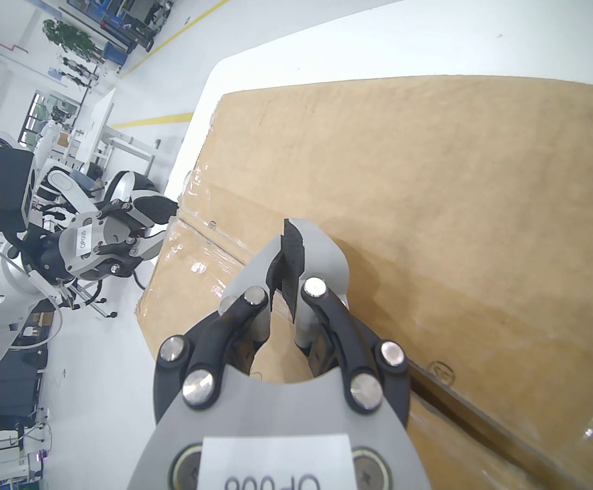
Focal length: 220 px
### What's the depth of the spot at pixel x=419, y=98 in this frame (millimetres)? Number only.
171

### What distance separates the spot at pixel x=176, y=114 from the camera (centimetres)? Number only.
225.1

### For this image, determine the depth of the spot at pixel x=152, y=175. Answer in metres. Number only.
2.308

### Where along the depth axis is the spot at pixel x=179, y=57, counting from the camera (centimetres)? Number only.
266.0

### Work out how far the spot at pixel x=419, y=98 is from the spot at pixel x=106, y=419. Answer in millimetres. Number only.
3139

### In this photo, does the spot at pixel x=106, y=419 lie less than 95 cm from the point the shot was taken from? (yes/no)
No.

